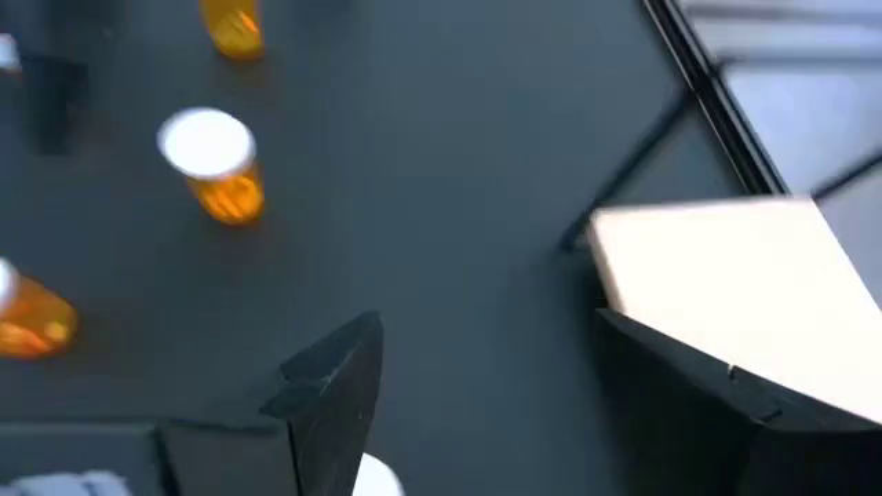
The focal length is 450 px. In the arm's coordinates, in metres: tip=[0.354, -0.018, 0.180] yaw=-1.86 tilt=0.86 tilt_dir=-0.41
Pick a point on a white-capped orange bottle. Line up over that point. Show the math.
White-capped orange bottle: at (37, 317)
Where the gripper would land: (418, 423)
Gap right in the picture ≈ -0.211 m
Gap up in the picture ≈ 0.045 m
Picture right, in the arm's axes = (cos(yaw), sin(yaw)) = (cos(-1.86), sin(-1.86)) = (-0.285, -0.958)
Picture up, in the arm's axes = (-sin(yaw), cos(yaw)) = (0.958, -0.285)
Move = gap right * picture right + gap up * picture up = -0.211 * (-0.285, -0.958) + 0.045 * (0.958, -0.285) = (0.103, 0.189) m
New position = tip + move = (0.354, -0.018) + (0.103, 0.189) = (0.457, 0.171) m
Length of the move = sqrt(0.103^2 + 0.189^2) = 0.215 m
Lined up before the move (within 0.02 m)? 0.215 >= 0.02, so no
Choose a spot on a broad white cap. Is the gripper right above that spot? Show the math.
Broad white cap: at (203, 138)
Where the gripper would land: (418, 423)
Gap right in the picture ≈ -0.138 m
Gap up in the picture ≈ 0.146 m
Picture right, in the arm's axes = (cos(yaw), sin(yaw)) = (cos(-1.86), sin(-1.86)) = (-0.285, -0.958)
Picture up, in the arm's axes = (-sin(yaw), cos(yaw)) = (0.958, -0.285)
Move = gap right * picture right + gap up * picture up = -0.138 * (-0.285, -0.958) + 0.146 * (0.958, -0.285) = (0.179, 0.091) m
New position = tip + move = (0.354, -0.018) + (0.179, 0.091) = (0.533, 0.073) m
Length of the move = sqrt(0.179^2 + 0.091^2) = 0.201 m
Lined up (within 0.02 m)? 0.201 >= 0.02, so no
